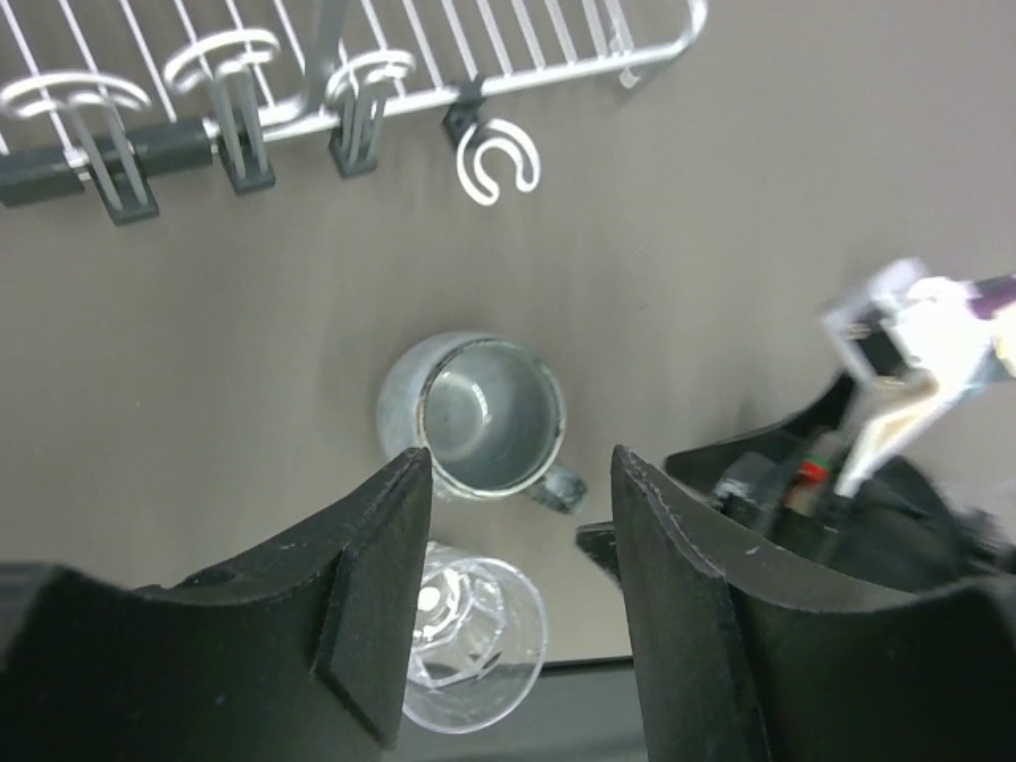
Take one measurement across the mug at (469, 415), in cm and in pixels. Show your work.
Actual size ≈ 10.0 cm
Endpoints: (379, 404), (564, 428)
Size in pixels = √((564 − 379)² + (428 − 404)²) = 187 px
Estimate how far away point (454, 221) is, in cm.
40.3
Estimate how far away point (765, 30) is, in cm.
52.5
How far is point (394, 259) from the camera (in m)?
0.386
